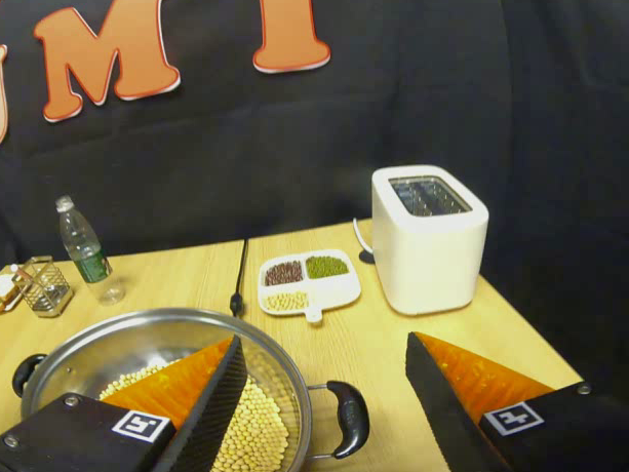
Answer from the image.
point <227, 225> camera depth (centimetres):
76.6
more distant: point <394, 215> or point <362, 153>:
point <362, 153>
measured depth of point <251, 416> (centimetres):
27.6
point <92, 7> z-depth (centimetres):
42.5
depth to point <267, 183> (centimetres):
72.5
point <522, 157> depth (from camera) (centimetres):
68.1
